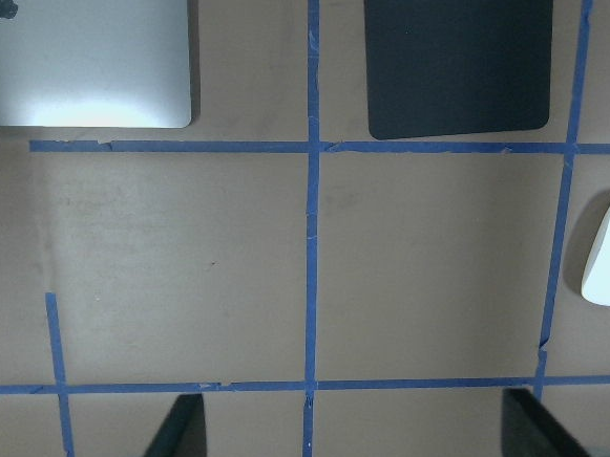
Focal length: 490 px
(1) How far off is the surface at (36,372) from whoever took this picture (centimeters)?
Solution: 48.2 cm
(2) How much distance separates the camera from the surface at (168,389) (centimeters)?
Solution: 49.1 cm
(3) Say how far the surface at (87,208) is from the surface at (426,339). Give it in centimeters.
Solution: 34.7 cm
